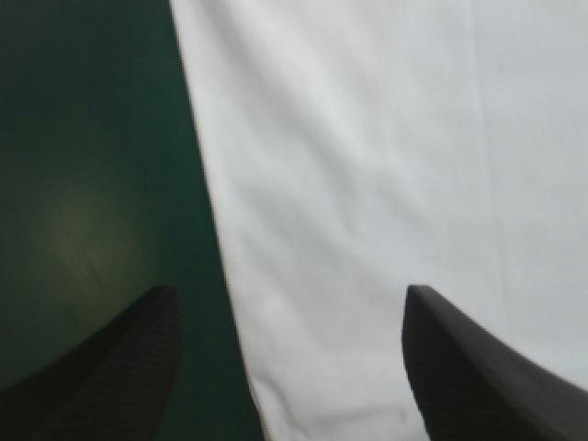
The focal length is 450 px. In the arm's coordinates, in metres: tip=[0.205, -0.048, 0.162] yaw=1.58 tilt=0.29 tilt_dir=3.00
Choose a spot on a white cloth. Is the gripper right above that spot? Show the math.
White cloth: at (395, 144)
Where the gripper would land: (284, 251)
Offset right in the image ≈ 0.054 m
Offset up in the image ≈ 0.049 m
Image right, in the arm's axes = (cos(yaw), sin(yaw)) = (cos(1.58), sin(1.58)) = (-0.009, 1.000)
Image up, in the arm's axes = (-sin(yaw), cos(yaw)) = (-1.000, -0.009)
Move = offset right × image right + offset up × image up = 0.054 × (-0.009, 1.000) + 0.049 × (-1.000, -0.009) = (-0.049, 0.054) m
Target = tip + move = (0.205, -0.048) + (-0.049, 0.054) = (0.156, 0.006) m
Distance to move = √((-0.049)² + 0.054²) = 0.073 m
Lined up (within 0.02 m)? 0.073 ≥ 0.02, so no
